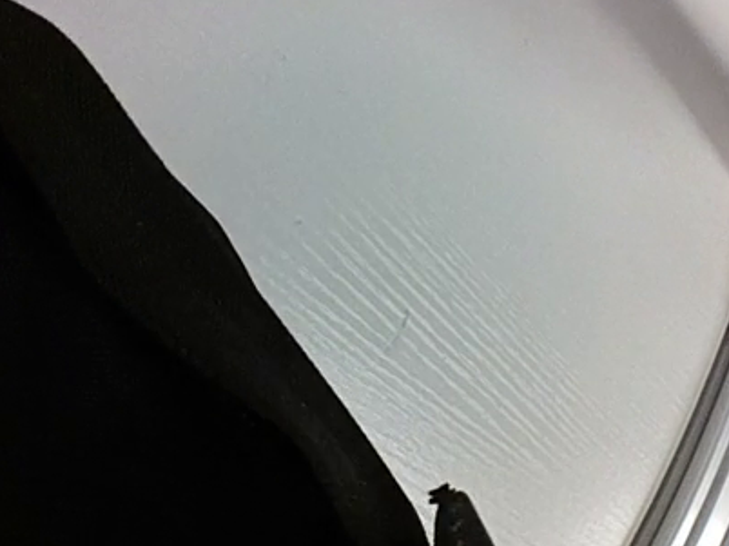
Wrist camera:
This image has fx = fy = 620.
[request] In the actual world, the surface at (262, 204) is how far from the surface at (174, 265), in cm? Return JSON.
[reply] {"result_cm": 3.3}
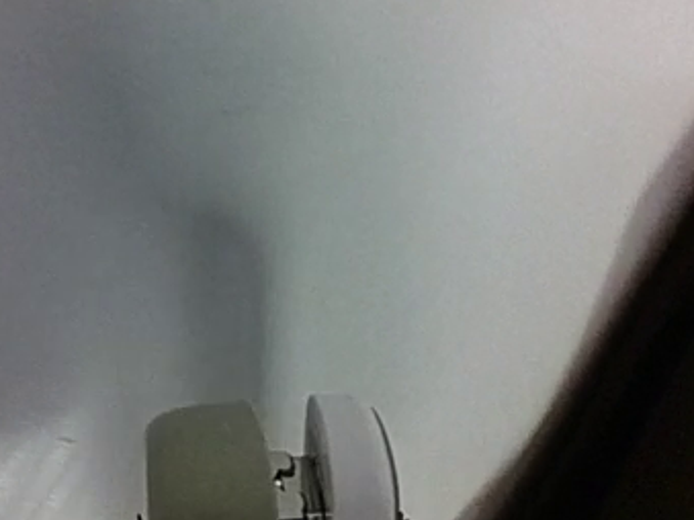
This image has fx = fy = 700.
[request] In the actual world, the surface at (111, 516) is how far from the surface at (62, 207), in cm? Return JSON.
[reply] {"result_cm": 6.7}
